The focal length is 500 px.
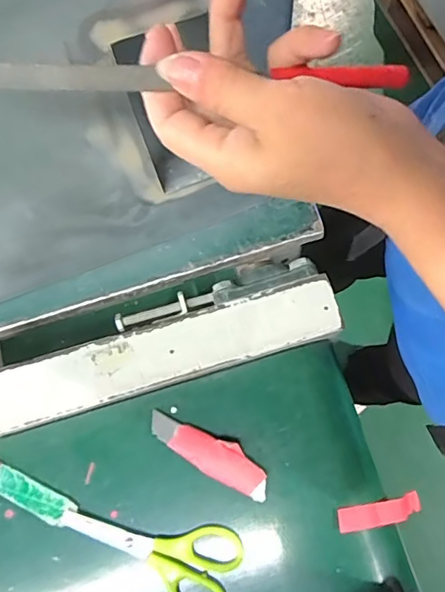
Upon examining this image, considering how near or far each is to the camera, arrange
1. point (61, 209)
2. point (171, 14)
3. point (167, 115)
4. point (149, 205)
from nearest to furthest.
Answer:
1. point (167, 115)
2. point (171, 14)
3. point (61, 209)
4. point (149, 205)

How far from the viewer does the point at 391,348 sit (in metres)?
0.99

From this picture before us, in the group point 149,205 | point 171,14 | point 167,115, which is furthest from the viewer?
point 149,205

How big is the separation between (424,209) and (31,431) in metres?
0.35

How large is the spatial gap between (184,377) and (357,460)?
0.15 meters

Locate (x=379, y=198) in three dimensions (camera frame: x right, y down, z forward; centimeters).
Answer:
(5.7, -3.6, 17.7)

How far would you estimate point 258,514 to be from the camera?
375 millimetres

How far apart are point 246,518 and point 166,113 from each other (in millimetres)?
296

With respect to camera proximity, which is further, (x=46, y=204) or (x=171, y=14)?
(x=46, y=204)

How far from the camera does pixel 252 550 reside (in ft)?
1.21

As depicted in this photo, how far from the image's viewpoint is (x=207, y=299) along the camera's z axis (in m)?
0.44

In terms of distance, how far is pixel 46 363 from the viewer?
1.351 ft

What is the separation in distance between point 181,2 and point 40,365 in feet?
0.97

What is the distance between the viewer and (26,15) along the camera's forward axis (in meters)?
0.20

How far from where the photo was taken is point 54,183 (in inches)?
12.02

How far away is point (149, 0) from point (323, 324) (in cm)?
26.9

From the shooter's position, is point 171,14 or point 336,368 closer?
point 171,14

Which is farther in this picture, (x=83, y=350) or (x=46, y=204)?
(x=83, y=350)

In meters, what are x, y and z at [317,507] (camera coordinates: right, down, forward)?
(0.071, 0.156, 0.375)

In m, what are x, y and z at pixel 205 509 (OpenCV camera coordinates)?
(-0.012, 0.157, 0.381)

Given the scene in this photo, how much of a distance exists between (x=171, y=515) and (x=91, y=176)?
0.817 ft

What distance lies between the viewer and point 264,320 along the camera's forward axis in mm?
409

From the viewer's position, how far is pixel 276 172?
0.18m
